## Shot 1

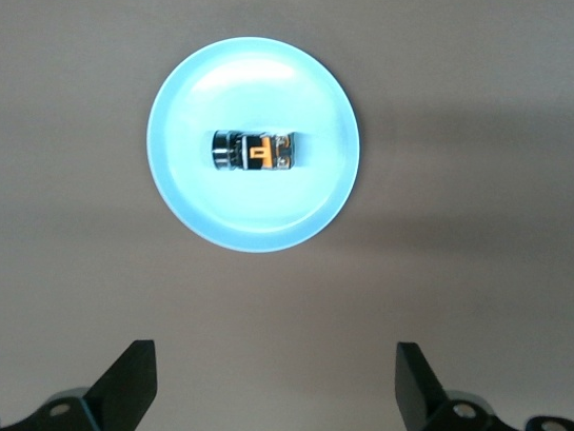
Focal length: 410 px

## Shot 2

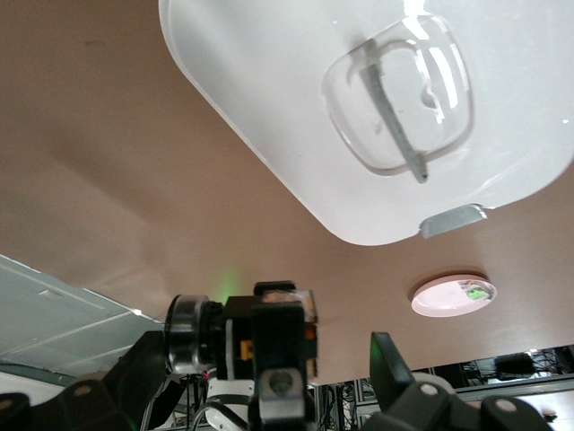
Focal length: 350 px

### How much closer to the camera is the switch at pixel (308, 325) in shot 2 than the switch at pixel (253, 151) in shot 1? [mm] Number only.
194

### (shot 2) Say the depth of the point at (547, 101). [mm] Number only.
253

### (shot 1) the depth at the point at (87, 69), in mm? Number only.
366

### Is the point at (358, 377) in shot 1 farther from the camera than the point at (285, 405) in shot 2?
Yes

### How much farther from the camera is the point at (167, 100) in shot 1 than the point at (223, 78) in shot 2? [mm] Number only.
112

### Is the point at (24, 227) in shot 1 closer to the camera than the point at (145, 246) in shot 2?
Yes

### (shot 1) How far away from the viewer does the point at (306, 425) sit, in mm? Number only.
457

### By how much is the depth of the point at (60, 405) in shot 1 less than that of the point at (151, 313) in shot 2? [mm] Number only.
773

